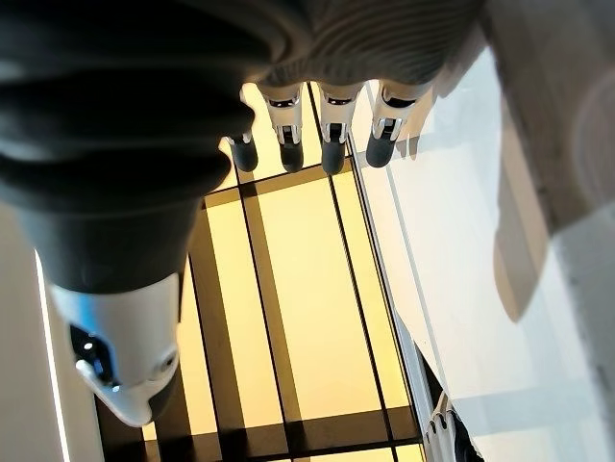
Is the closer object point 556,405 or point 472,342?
point 556,405

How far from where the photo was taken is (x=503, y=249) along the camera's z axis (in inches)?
3.56

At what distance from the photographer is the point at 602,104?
48 millimetres

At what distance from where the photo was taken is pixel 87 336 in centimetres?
8.2

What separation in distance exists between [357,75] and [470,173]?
1.86 inches

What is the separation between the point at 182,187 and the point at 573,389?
103 mm

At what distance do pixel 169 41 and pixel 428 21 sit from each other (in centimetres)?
5.5

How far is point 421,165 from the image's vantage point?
133 millimetres

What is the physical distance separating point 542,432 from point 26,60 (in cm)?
15.6

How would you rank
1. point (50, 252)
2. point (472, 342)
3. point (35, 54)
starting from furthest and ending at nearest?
point (472, 342) > point (50, 252) > point (35, 54)

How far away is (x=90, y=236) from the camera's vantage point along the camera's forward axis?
0.064 metres

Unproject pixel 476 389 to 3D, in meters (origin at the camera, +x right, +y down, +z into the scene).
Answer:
(0.095, 0.074, 0.157)

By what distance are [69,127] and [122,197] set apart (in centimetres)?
1.4

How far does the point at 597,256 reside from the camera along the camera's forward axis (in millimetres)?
56

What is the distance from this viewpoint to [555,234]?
6.6cm

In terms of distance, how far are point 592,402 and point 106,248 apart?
11.3 centimetres

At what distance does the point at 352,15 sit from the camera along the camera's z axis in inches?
2.58

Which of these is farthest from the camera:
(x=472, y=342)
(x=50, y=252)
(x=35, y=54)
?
(x=472, y=342)

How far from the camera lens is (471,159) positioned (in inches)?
3.71

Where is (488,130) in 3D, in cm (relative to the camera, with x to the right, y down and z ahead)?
(5.3, -3.1, 8.2)

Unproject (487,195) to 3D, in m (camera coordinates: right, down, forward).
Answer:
(0.058, -0.015, 0.090)

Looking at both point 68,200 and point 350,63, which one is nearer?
point 68,200
